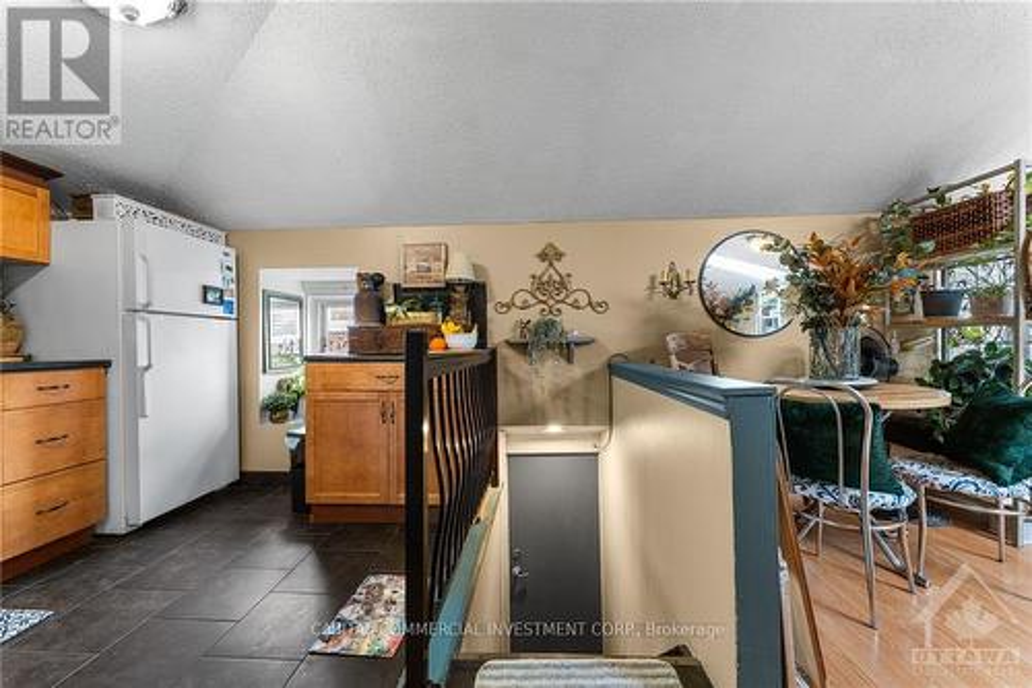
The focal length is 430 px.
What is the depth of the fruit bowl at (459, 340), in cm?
307.4
